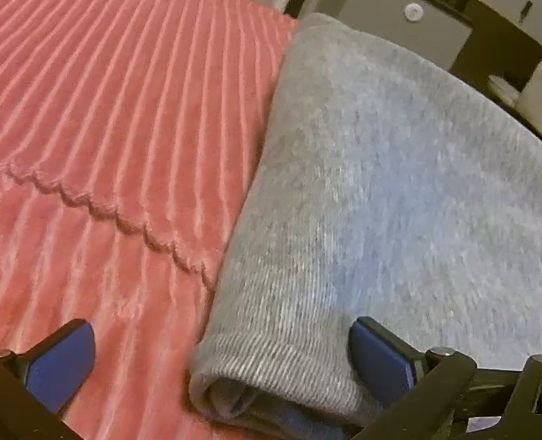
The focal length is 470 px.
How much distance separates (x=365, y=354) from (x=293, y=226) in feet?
0.185

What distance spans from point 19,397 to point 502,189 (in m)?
0.273

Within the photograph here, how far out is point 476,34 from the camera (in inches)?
51.59

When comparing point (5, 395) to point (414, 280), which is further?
point (414, 280)

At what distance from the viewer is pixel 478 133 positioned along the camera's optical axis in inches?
10.65

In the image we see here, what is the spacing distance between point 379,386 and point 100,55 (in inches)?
10.31

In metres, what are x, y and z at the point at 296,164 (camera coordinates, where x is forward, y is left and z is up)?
(0.197, -0.011, 0.024)

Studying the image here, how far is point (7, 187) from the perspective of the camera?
0.579ft

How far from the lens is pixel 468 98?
10.81 inches

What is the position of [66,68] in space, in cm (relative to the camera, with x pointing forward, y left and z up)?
(25.5, 12.3, 9.3)

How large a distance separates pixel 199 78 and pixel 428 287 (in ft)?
0.658

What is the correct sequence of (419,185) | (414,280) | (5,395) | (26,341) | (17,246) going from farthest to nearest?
(419,185), (414,280), (17,246), (26,341), (5,395)

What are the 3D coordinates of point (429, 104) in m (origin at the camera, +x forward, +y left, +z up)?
(0.270, -0.098, 0.070)

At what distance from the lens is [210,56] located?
334 mm

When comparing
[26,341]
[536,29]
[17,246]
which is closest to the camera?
[26,341]

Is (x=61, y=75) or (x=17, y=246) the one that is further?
(x=61, y=75)

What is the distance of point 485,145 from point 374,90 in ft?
0.267

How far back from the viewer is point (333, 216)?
0.179m

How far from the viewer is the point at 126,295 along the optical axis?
16.5 centimetres

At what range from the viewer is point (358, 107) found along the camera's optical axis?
0.235 m

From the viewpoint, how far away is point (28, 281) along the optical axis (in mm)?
151

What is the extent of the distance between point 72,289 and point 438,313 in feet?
0.479
